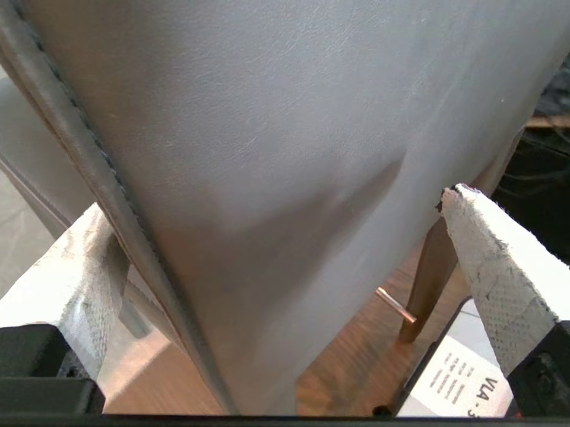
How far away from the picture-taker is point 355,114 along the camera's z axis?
0.413 ft

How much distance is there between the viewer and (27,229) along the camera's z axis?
961 millimetres

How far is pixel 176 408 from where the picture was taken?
0.694 m

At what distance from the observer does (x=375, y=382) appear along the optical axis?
2.388ft

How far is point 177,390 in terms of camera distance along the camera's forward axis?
708mm

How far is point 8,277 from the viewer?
34.06 inches

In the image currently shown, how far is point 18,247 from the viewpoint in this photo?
92.3cm

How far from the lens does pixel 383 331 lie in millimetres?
796

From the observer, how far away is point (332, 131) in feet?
0.396
